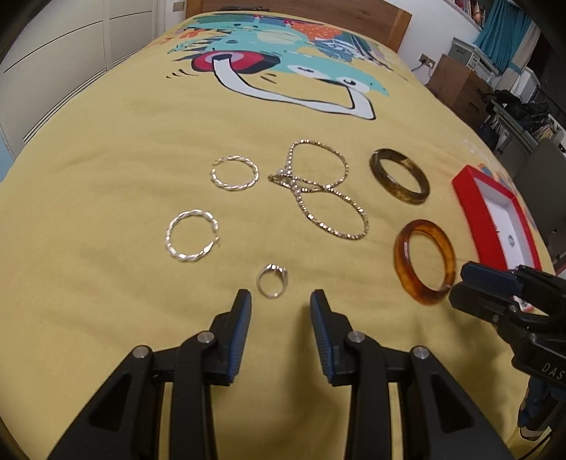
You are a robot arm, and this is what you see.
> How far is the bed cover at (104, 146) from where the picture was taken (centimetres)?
about 17.8 cm
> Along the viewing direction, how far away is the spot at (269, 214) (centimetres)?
about 16.2 cm
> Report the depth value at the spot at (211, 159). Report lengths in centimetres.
about 18.1 cm
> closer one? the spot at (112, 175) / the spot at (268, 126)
the spot at (112, 175)
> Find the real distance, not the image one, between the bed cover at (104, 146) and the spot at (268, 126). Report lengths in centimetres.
about 19.2 cm
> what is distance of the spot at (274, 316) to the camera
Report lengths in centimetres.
about 12.6 cm
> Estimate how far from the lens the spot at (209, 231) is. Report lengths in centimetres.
about 14.6 cm
